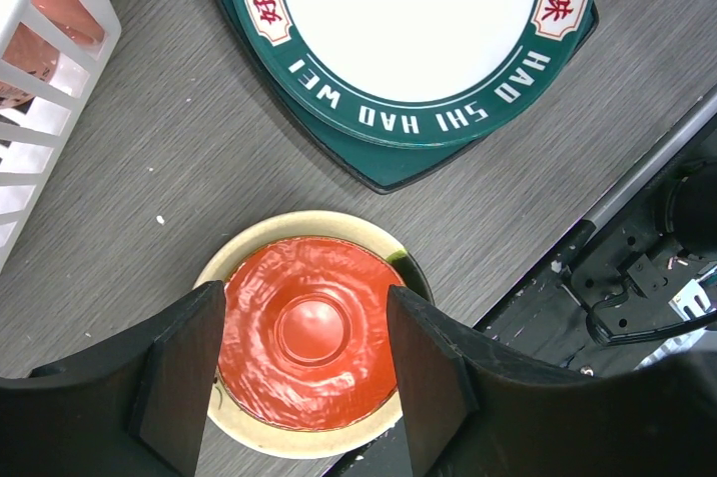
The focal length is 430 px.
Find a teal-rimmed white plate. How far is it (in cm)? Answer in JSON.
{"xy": [416, 72], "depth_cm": 24.3}
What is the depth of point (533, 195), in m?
0.28
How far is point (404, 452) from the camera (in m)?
0.29
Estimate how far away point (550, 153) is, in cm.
28.0
